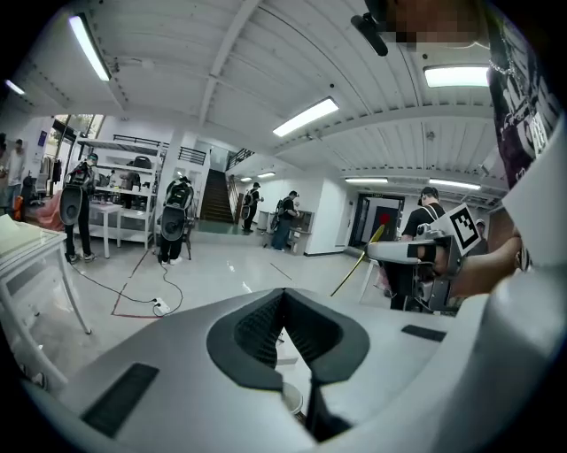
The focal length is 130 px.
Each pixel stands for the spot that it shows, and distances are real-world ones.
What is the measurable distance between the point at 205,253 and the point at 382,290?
3.792 meters

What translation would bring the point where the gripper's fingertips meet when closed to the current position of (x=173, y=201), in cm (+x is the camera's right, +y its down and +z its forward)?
(-148.2, -37.2, 142.2)

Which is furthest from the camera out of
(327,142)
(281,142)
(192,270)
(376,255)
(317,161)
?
(317,161)

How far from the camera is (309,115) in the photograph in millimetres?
1404

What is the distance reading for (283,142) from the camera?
10.043 ft

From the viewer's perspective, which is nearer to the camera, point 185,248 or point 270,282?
point 270,282

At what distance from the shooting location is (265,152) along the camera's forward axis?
332.9 cm

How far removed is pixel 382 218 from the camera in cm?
463.5

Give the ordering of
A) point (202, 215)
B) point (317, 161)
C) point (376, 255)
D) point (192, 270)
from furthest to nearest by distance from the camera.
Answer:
point (202, 215) → point (317, 161) → point (192, 270) → point (376, 255)

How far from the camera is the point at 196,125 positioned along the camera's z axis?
89.45 inches

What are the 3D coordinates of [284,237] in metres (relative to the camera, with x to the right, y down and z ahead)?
(0.117, 0.370, 3.718)

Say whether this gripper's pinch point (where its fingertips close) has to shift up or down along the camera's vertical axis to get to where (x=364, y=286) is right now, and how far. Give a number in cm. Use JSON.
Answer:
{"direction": "down", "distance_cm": 87.6}

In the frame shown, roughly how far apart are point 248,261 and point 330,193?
9.847ft

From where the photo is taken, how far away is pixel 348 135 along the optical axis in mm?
2144

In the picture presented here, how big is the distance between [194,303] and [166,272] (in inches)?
29.57

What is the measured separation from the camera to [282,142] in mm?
3066

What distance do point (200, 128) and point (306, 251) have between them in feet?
13.764

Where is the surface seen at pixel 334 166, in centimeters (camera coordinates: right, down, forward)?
(163.1, -175.4, 370.4)

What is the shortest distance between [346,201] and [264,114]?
12.544 feet

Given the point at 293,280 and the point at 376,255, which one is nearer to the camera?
the point at 376,255

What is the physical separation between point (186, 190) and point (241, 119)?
1.930 metres

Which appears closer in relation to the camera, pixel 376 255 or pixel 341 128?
pixel 376 255

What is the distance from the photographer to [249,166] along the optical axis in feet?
16.345

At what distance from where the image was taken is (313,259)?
11.919ft

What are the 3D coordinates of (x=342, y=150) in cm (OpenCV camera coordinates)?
(145.6, -174.0, 275.1)

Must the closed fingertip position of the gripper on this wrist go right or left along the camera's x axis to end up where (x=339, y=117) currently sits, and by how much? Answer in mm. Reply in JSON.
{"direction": "right", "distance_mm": 961}

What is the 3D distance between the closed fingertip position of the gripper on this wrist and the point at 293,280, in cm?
239.6
